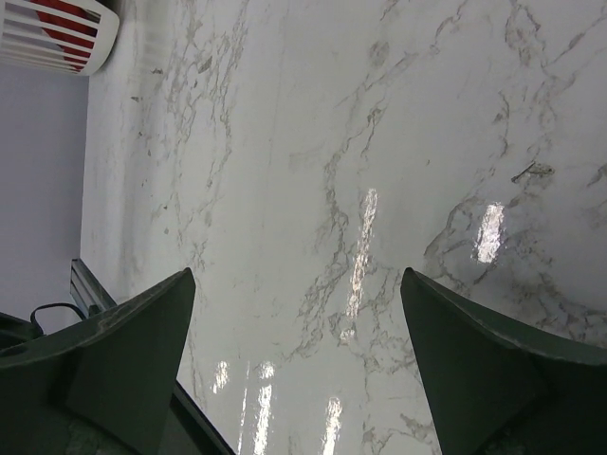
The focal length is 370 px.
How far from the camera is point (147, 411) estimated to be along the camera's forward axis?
10.4 cm

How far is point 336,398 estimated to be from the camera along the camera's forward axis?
0.203 metres

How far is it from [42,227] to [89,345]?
0.783 m

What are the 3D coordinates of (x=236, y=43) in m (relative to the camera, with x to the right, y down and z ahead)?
(-0.050, -0.143, 0.284)

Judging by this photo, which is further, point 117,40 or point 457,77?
point 117,40

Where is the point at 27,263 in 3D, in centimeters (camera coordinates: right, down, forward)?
(-53.2, 6.7, 71.2)

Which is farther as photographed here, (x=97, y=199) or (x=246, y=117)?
(x=97, y=199)

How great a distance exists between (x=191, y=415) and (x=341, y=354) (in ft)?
0.710

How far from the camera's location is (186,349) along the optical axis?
1.144 ft

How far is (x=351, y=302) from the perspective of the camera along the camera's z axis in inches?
7.67

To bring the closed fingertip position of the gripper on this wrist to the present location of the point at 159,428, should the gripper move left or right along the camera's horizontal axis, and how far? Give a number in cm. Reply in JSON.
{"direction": "left", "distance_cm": 4.2}

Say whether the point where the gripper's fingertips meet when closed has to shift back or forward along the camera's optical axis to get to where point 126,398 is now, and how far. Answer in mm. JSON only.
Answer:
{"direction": "back", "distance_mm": 57}

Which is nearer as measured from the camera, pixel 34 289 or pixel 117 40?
pixel 117 40

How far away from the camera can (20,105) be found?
65.1cm

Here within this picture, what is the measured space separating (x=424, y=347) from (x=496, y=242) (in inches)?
1.98

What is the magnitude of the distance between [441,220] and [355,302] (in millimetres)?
64

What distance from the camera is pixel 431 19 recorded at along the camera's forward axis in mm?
162

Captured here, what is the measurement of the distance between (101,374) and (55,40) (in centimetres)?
56.7

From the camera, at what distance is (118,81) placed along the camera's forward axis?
52.5 centimetres

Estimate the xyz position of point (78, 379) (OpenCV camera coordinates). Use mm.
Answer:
(-44, 30, 73)

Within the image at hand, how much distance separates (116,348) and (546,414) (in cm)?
9.0

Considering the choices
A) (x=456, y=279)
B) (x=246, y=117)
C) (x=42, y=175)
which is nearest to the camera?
(x=456, y=279)

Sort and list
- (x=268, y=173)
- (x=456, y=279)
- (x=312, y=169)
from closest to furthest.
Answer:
(x=456, y=279), (x=312, y=169), (x=268, y=173)

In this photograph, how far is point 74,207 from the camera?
0.736m

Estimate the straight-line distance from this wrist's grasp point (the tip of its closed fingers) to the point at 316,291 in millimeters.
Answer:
69

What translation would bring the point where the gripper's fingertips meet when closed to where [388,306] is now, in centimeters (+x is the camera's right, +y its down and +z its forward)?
(4.3, 1.7, 2.9)

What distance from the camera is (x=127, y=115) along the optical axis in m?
0.490
